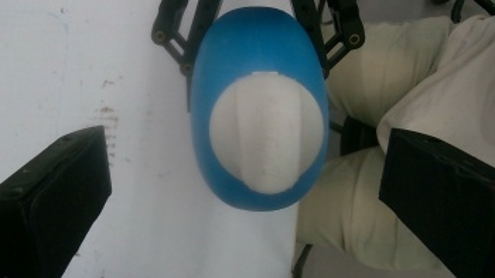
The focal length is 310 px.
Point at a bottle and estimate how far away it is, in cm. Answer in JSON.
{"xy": [256, 115], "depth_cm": 9.4}
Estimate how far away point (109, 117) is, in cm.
37.8
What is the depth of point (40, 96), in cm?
38.8
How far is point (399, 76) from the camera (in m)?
0.446
